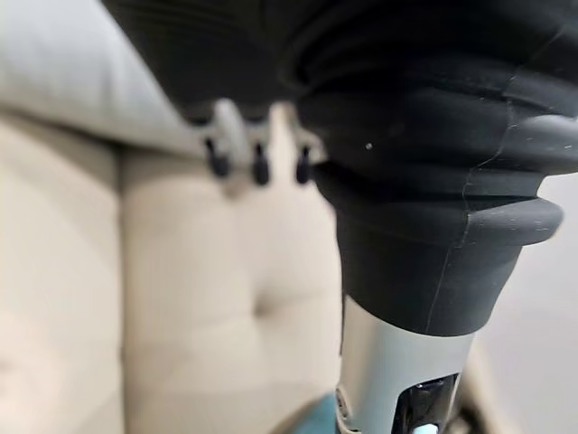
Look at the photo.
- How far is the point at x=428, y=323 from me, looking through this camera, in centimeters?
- The depth is 7.3 cm.
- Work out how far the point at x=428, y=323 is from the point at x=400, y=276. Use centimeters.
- It's about 1.6 cm.
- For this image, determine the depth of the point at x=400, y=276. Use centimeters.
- 6.9 cm, roughly.
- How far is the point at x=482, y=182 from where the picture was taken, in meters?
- Around 0.058 m.
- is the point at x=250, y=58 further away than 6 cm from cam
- Yep
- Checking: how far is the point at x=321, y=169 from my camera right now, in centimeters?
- About 7.4 cm from the camera.
